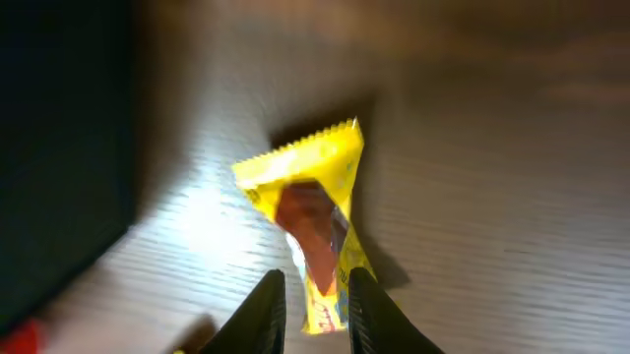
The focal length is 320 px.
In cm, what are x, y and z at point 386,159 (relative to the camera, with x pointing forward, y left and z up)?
(15.7, -3.7, 0.8)

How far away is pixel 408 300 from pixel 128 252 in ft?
0.535

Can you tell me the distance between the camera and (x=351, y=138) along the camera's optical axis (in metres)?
0.121

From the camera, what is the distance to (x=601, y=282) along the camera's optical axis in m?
0.173

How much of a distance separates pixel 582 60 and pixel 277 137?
14.0 centimetres

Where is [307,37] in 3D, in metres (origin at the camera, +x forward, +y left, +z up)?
(0.141, 0.002, 0.061)

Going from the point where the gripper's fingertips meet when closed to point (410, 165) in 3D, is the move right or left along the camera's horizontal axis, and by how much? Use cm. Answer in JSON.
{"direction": "right", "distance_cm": 4.9}

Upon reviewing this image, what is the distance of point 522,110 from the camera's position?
0.480 feet

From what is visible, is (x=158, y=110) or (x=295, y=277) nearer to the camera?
(x=158, y=110)

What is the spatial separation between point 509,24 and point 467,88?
30mm

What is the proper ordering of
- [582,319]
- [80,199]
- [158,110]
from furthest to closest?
[582,319], [158,110], [80,199]

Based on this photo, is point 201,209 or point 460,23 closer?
point 460,23

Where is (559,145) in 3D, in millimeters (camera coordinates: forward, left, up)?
(150, -118, 15)

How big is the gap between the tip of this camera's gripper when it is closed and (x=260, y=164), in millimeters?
55

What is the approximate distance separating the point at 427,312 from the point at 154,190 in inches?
6.62

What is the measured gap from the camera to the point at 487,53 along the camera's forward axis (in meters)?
0.139

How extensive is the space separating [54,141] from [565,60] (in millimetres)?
207

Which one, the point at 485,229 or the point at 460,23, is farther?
the point at 485,229

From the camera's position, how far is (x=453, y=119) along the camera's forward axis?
149 mm

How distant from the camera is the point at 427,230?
0.168 meters

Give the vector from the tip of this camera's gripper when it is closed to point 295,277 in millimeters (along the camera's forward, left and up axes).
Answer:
(88, 9, -24)

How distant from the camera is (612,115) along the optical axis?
0.145 m

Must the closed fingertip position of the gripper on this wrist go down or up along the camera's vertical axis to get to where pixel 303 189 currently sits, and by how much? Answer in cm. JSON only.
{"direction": "up", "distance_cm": 2.9}

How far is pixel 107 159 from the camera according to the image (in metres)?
0.141

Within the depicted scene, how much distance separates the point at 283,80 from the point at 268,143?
1.22 inches

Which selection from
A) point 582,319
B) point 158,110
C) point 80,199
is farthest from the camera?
point 582,319

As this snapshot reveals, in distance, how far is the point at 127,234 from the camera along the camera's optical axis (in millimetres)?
178
